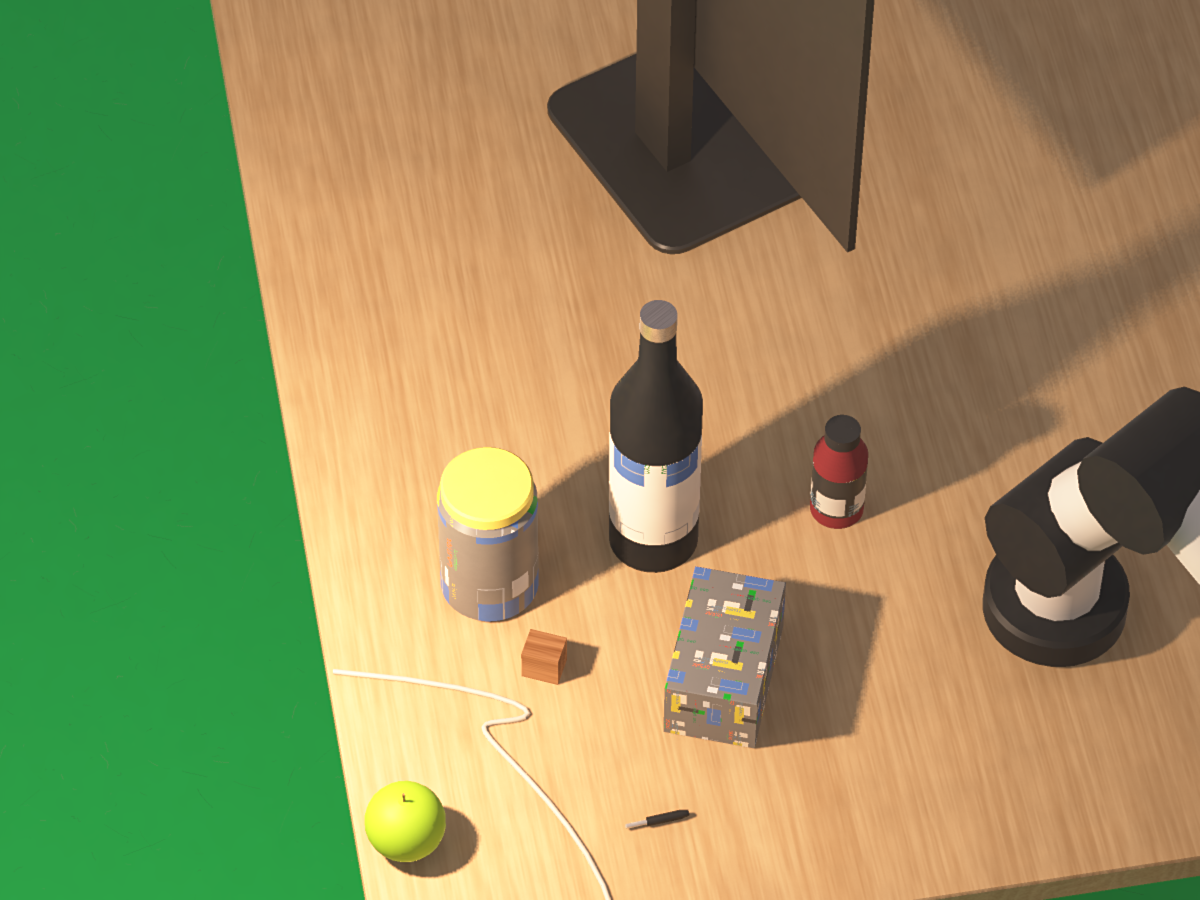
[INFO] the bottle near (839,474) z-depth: 3.78 meters
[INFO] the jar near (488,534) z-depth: 3.68 meters
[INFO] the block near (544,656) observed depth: 3.72 meters
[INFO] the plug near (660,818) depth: 3.66 meters
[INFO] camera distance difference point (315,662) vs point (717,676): 1.16 meters
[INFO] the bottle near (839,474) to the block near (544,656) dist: 0.29 meters
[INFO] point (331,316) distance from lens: 3.98 meters
